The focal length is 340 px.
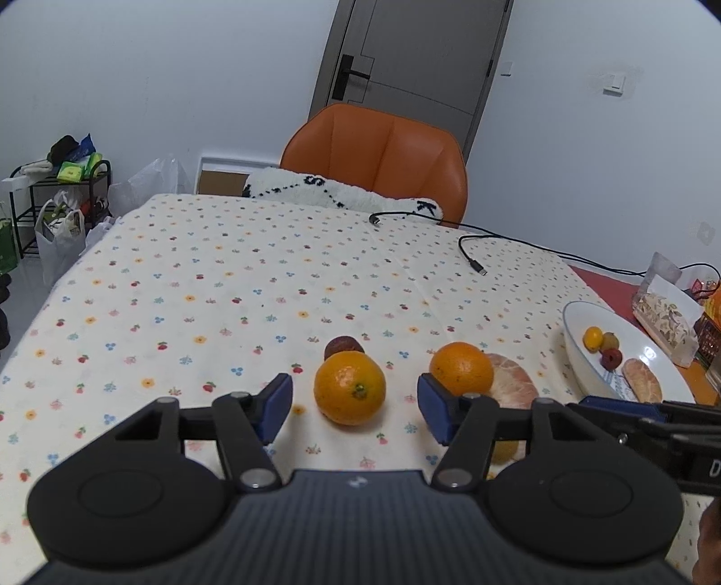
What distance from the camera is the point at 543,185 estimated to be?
1.165 m

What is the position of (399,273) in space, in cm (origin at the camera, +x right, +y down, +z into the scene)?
(4.5, -2.8, 35.0)

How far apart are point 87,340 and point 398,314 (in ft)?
0.798

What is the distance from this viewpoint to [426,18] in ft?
3.922

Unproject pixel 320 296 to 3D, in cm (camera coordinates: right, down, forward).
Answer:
(-3.0, -0.3, 27.8)

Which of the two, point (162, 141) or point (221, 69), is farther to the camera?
point (162, 141)

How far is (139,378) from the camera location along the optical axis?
161 millimetres

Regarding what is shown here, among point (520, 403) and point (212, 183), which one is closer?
point (520, 403)

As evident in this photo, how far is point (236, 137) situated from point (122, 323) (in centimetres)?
151.7

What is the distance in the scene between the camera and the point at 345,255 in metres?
0.353

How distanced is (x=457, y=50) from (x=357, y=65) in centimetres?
55.2

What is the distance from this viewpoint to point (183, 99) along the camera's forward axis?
1.218 metres

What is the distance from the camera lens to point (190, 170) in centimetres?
143.5

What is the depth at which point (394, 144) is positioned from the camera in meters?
0.824

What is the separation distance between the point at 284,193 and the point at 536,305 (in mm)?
575

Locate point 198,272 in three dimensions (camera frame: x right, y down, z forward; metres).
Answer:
(-0.134, -0.023, 0.262)

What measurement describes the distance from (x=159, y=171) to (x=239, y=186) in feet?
1.310

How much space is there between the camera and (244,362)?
0.198 meters

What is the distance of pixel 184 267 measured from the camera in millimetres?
263

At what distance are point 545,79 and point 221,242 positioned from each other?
1.539 metres

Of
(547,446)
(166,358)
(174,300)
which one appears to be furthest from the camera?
(174,300)

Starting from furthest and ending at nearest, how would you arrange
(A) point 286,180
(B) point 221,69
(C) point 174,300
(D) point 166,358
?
(B) point 221,69 > (A) point 286,180 > (C) point 174,300 > (D) point 166,358
